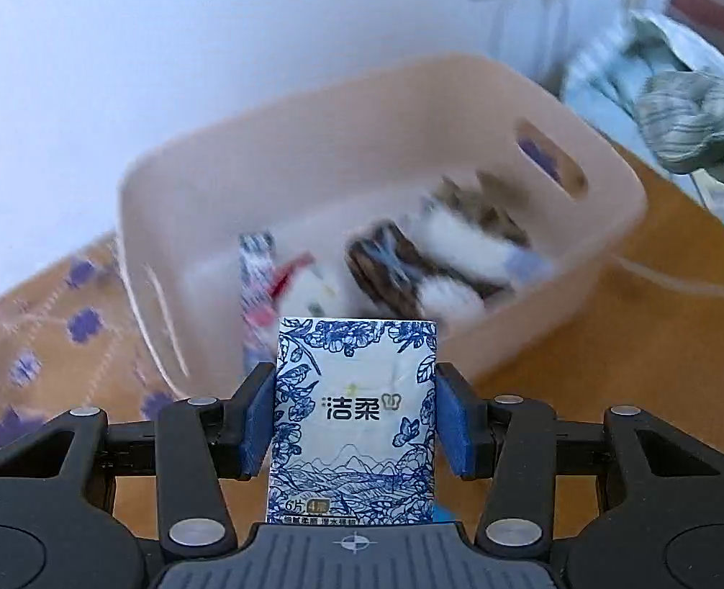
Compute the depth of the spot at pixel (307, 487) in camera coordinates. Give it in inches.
4.7 inches

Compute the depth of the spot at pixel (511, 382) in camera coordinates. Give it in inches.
12.6 inches

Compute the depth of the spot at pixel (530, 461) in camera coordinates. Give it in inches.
3.0 inches

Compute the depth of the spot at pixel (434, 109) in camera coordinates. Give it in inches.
13.4 inches

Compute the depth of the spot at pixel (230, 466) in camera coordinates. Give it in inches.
3.6 inches

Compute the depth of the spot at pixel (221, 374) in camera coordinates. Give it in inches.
11.8 inches

